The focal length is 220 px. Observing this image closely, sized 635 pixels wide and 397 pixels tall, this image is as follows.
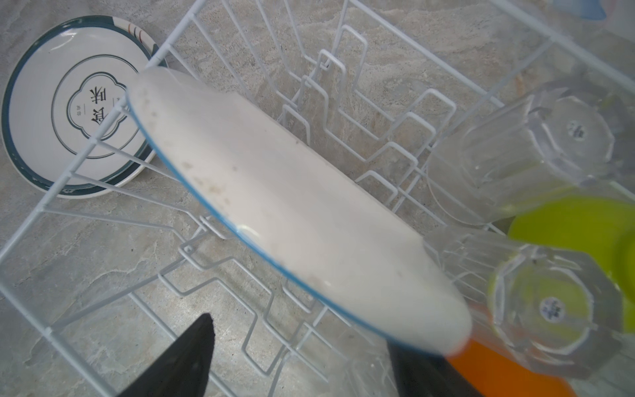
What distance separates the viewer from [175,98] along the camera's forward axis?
68 mm

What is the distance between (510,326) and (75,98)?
446mm

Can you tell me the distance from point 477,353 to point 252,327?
0.666 feet

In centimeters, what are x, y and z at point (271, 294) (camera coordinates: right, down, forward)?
(-3.1, 9.6, 23.9)

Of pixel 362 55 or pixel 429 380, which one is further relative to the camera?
pixel 362 55

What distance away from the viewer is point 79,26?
259 mm

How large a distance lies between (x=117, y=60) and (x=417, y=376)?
381 millimetres

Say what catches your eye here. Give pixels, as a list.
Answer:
- glossy round plate [292, 212]

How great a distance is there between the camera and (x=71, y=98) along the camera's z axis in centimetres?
26.4

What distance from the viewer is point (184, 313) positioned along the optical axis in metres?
0.244

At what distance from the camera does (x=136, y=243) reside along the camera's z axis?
25.4 centimetres

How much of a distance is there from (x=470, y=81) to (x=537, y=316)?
9.33 inches

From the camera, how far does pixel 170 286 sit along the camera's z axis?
9.72 inches

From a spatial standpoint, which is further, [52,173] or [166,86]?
[52,173]

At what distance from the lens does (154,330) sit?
0.244 meters

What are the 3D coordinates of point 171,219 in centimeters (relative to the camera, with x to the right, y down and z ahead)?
(-14.7, 2.2, 25.5)

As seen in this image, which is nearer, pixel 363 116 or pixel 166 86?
pixel 166 86

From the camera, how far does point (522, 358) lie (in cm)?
12.3
